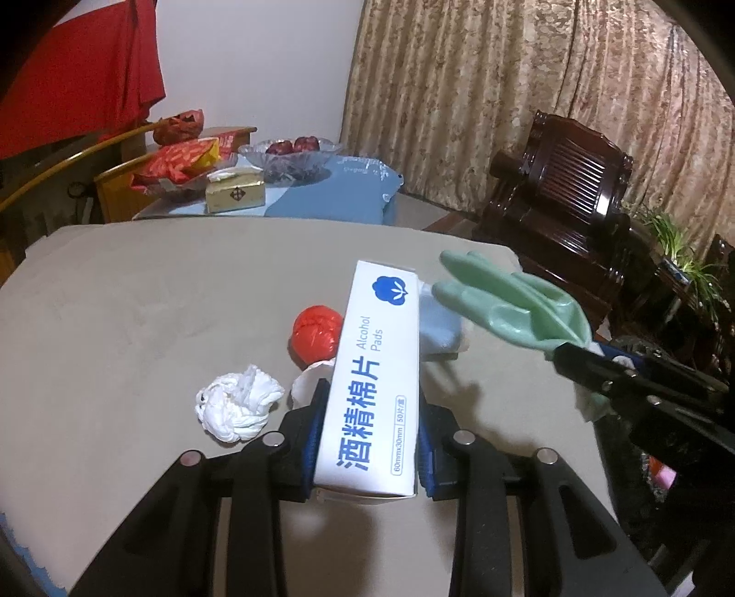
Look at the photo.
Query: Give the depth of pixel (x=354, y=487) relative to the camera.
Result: 2.8 in
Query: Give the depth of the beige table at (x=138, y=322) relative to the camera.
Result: 9.9 in
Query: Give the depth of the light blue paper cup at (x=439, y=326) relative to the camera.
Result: 10.2 in
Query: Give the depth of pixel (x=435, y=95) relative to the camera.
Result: 61.7 in
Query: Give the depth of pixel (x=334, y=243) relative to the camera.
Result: 16.2 in
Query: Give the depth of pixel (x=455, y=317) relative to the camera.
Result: 10.3 in
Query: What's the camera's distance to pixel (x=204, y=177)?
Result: 17.5 in
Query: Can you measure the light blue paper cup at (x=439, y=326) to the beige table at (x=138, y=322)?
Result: 13.3 in
